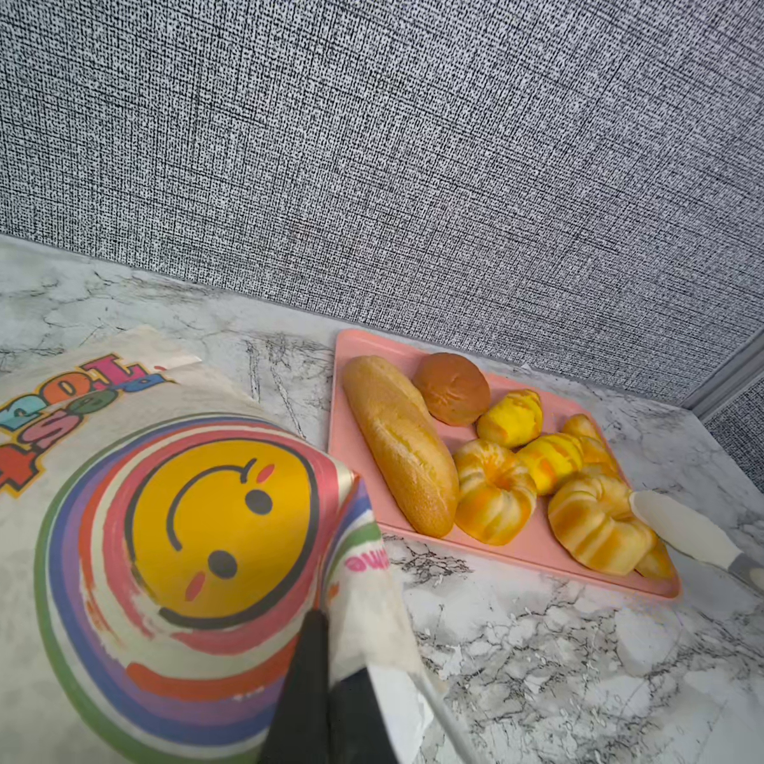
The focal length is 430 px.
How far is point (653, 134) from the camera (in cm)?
49.5
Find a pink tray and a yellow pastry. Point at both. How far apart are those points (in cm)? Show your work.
Pink tray: at (532, 550), depth ≈ 41.3 cm
Yellow pastry: at (494, 479), depth ≈ 42.1 cm
Gap in the image plane ≈ 7.2 cm
Depth gap = 42.1 - 41.3 = 0.8 cm
Total distance = sqrt(gap in the image plane^2 + depth gap^2) = sqrt(7.2^2 + 0.8^2) = 7.2 cm
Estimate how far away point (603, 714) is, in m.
0.327
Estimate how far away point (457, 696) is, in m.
0.302
